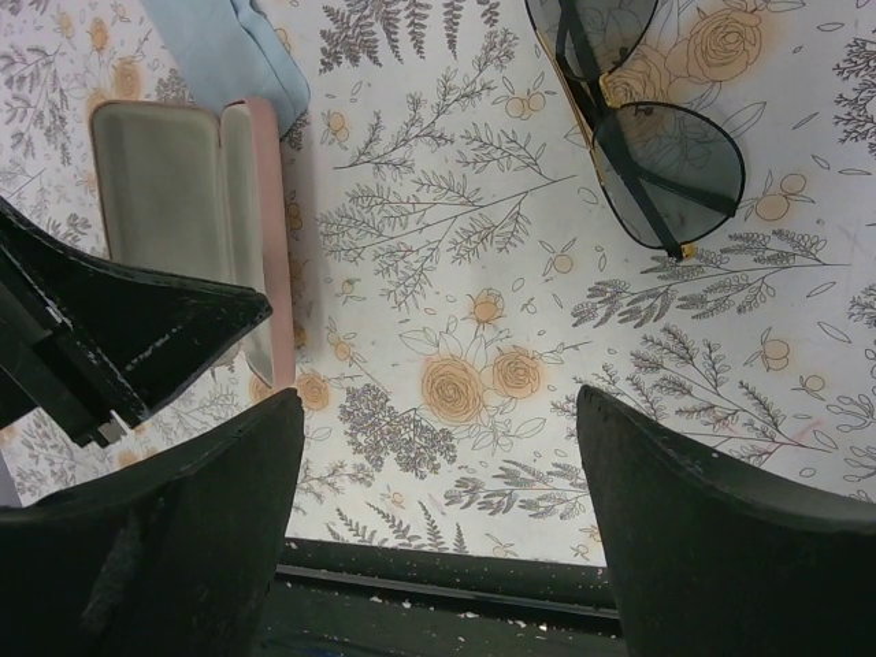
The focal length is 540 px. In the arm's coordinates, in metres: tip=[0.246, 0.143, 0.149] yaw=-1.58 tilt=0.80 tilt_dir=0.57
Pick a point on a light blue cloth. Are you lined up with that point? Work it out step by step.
Light blue cloth: at (229, 54)
Spot straight below the gripper: (575, 317)
Error right in the picture ~ -0.213 m
Error up in the picture ~ 0.147 m
Picture right, in the arm's axes = (cos(yaw), sin(yaw)) = (cos(-1.58), sin(-1.58)) = (-0.009, -1.000)
Picture up, in the arm's axes = (-sin(yaw), cos(yaw)) = (1.000, -0.009)
Move = error right * picture right + error up * picture up = -0.213 * (-0.009, -1.000) + 0.147 * (1.000, -0.009) = (0.149, 0.212) m
New position = tip + move = (0.246, 0.143) + (0.149, 0.212) = (0.395, 0.355) m
Distance to move = sqrt(0.149**2 + 0.212**2) = 0.259 m
Lined up (within 0.02 m)? 0.259 >= 0.02, so no
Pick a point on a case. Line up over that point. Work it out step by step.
Case: at (189, 184)
Spot straight below the gripper: (575, 317)
Error right in the picture ~ -0.239 m
Error up in the picture ~ 0.071 m
Picture right, in the arm's axes = (cos(yaw), sin(yaw)) = (cos(-1.58), sin(-1.58)) = (-0.009, -1.000)
Picture up, in the arm's axes = (-sin(yaw), cos(yaw)) = (1.000, -0.009)
Move = error right * picture right + error up * picture up = -0.239 * (-0.009, -1.000) + 0.071 * (1.000, -0.009) = (0.073, 0.238) m
New position = tip + move = (0.246, 0.143) + (0.073, 0.238) = (0.319, 0.381) m
Distance to move = sqrt(0.073**2 + 0.238**2) = 0.249 m
Lined up to begin with (within 0.02 m)? 0.249 >= 0.02, so no
